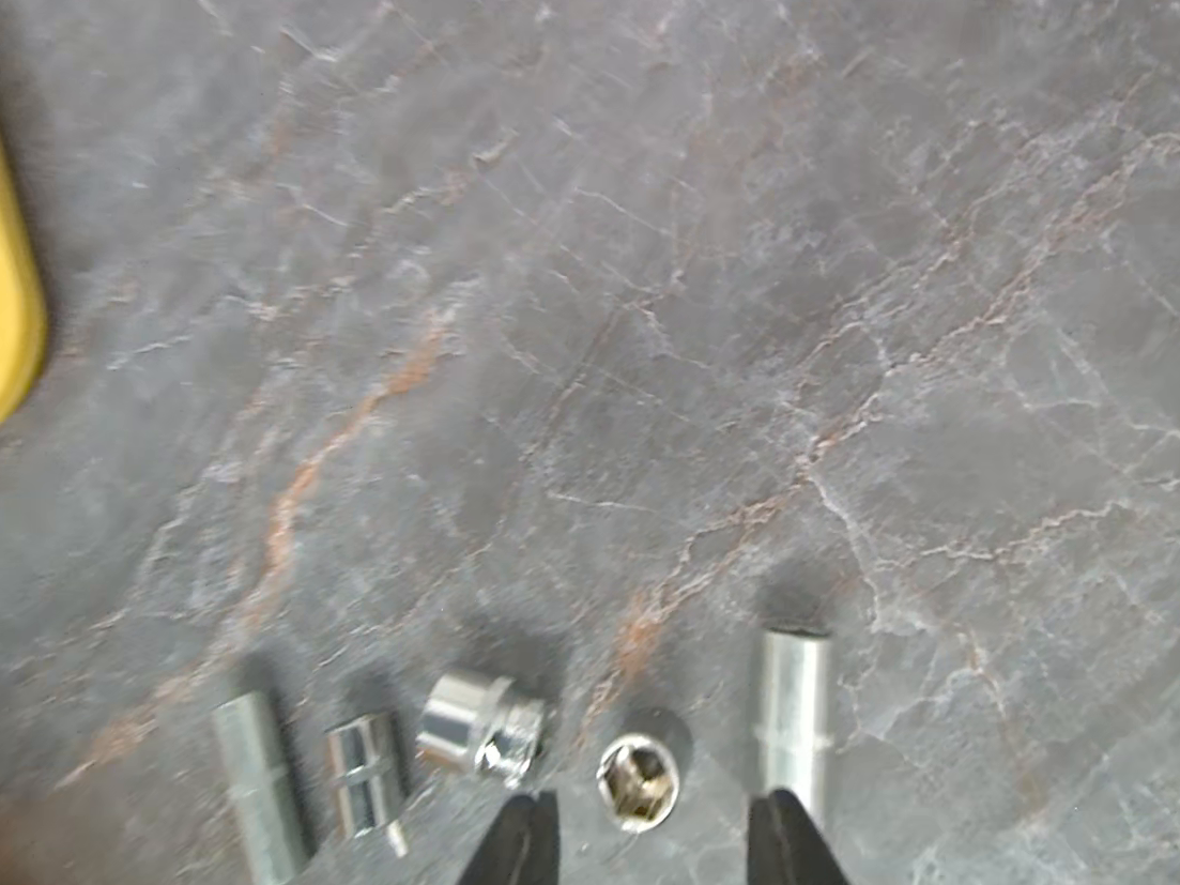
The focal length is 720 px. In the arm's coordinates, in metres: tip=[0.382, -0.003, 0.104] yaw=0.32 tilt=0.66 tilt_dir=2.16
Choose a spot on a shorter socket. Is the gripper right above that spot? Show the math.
Shorter socket: pixel (483, 722)
Going straight down, the gripper lands at: (728, 695)
Gap right in the picture ≈ -0.057 m
Gap up in the picture ≈ -0.004 m
Picture right, in the arm's axes = (cos(yaw), sin(yaw)) = (cos(0.32), sin(0.32)) = (0.949, 0.315)
Picture up, in the arm's axes = (-sin(yaw), cos(yaw)) = (-0.315, 0.949)
Move = gap right * picture right + gap up * picture up = -0.057 * (0.949, 0.315) + (-0.004) * (-0.315, 0.949) = (-0.053, -0.022) m
Goal = tip + move = (0.382, -0.003) + (-0.053, -0.022) = (0.329, -0.025) m
Distance to move = sqrt((-0.053)^2 + (-0.022)^2) = 0.057 m
Lined up (within 0.02 m)? 0.057 >= 0.02, so no
